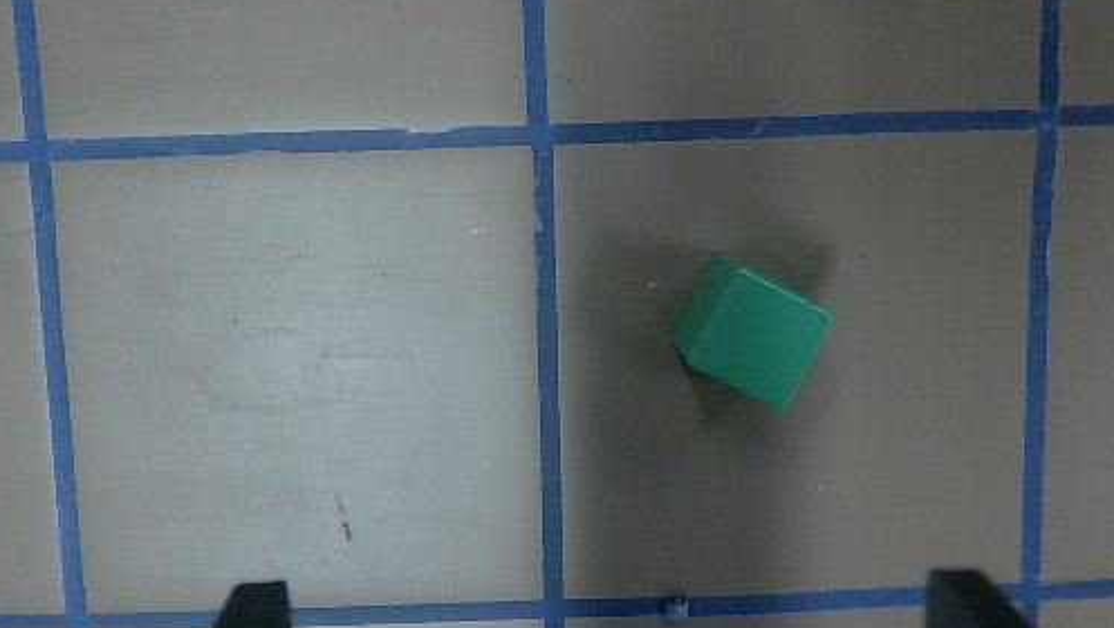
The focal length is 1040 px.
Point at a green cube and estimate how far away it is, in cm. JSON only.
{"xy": [754, 335], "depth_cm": 45.3}
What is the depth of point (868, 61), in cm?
49.0
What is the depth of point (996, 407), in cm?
51.1
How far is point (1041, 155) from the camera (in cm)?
49.6
